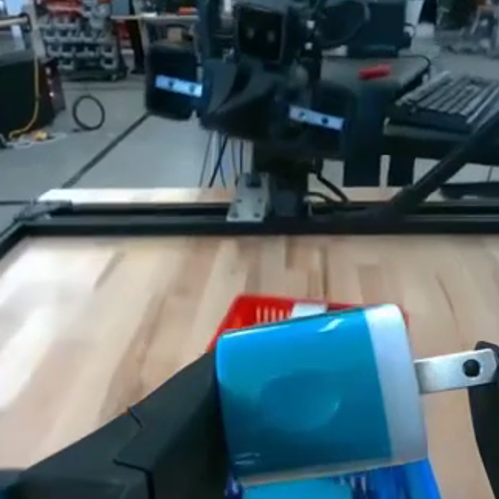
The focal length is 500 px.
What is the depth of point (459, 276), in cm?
59.0
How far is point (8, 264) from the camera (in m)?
0.613
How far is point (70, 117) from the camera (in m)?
4.095
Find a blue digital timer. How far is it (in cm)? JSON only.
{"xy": [312, 403], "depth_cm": 8.4}
